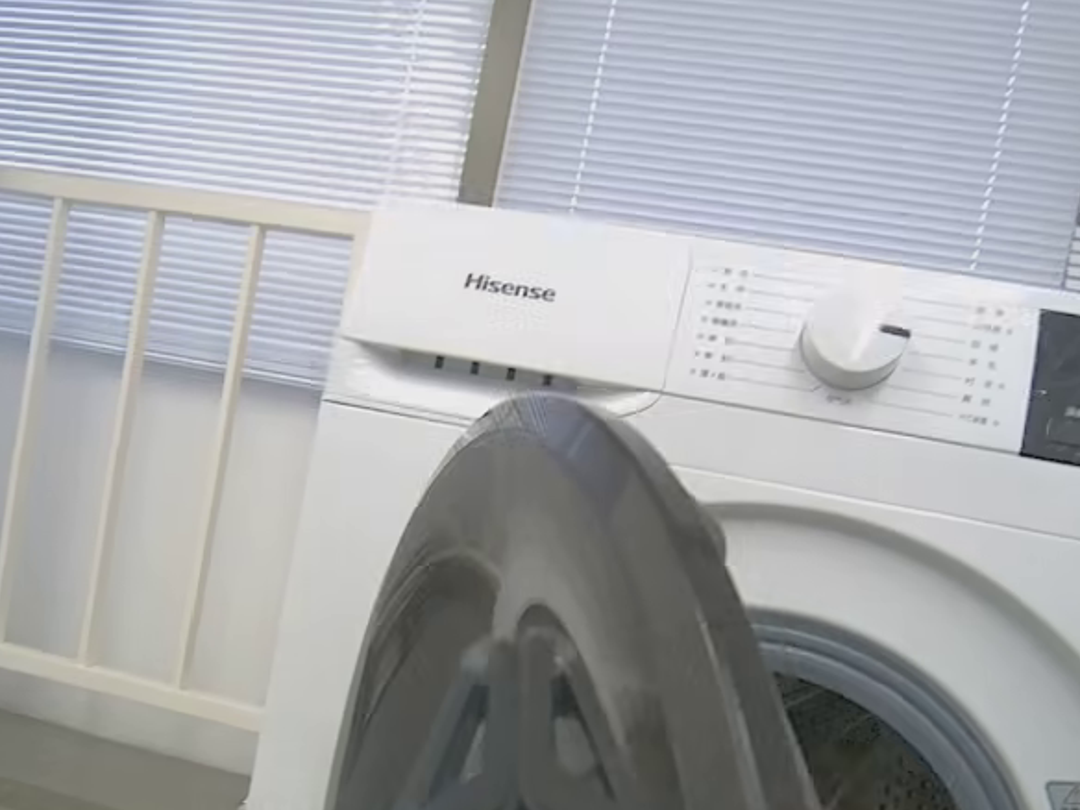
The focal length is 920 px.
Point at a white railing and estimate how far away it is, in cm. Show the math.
Pixel: (74, 191)
Edges: (8, 671), (74, 176)
Apparent size = sqrt((74 - 8)^2 + (671 - 176)^2) = 499 px
Actual size ≈ 76.2 cm
Depth = focal length * actual size / apparent size = 920 * 76.2 / 499 = 140.5 cm
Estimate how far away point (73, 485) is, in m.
1.412
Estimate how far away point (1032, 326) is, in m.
0.477
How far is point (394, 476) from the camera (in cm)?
52.6
